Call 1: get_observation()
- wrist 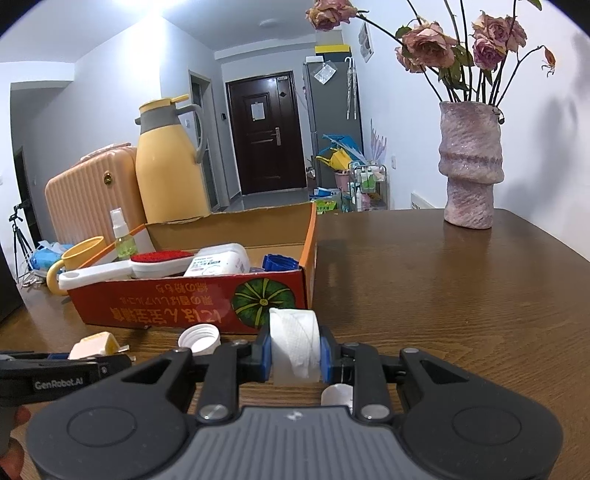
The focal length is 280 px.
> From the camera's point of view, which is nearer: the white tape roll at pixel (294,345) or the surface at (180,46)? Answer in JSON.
{"result": "white tape roll at pixel (294,345)"}
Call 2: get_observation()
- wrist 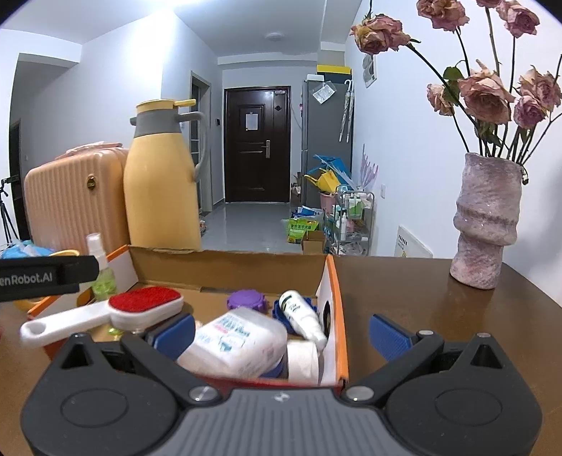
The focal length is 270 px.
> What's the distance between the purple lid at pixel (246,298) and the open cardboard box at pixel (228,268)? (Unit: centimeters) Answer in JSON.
{"result_cm": 5.9}
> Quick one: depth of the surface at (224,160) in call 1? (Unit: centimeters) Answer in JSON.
{"result_cm": 389.5}
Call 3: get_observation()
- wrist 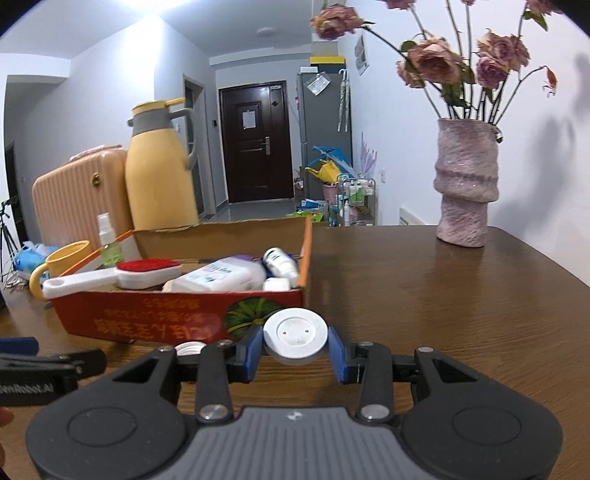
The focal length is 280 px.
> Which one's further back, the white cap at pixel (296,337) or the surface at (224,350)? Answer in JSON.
{"result": "white cap at pixel (296,337)"}
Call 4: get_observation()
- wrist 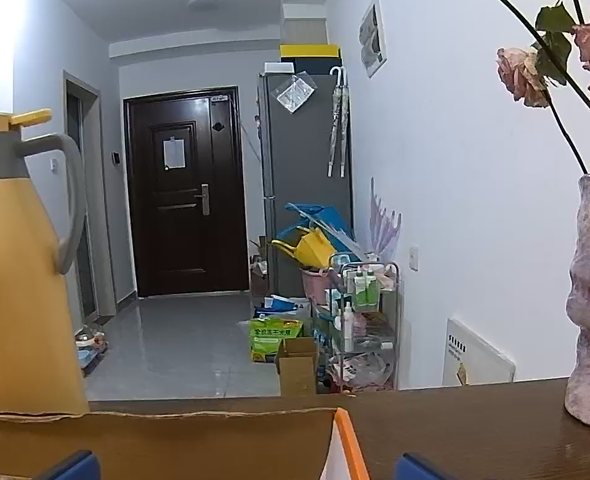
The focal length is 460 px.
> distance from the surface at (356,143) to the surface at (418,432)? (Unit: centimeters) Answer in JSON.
{"result_cm": 244.8}
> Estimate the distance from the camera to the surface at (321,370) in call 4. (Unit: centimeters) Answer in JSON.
{"result_cm": 214.4}
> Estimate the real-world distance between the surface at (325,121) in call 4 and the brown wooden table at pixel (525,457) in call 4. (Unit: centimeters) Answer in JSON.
{"result_cm": 273.0}
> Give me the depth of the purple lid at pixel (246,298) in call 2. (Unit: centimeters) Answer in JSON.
{"result_cm": 34.2}
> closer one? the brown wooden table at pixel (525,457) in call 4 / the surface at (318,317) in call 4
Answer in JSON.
{"result": "brown wooden table at pixel (525,457) in call 4"}
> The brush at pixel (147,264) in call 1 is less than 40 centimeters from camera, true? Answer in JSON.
{"result": true}
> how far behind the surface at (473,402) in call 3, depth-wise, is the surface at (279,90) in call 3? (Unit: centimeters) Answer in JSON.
{"result_cm": 374.5}
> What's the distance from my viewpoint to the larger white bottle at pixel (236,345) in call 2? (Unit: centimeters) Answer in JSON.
{"result_cm": 19.3}
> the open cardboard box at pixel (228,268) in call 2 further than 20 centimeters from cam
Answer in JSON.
{"result": true}
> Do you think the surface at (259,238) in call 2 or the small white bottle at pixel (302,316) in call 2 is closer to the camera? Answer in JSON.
{"result": "small white bottle at pixel (302,316) in call 2"}
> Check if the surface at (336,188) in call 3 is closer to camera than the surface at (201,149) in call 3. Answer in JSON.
{"result": true}
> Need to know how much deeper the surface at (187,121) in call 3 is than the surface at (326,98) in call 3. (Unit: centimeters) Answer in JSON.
{"result_cm": 52.8}
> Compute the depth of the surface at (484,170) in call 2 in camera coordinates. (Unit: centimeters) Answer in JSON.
{"result_cm": 34.2}
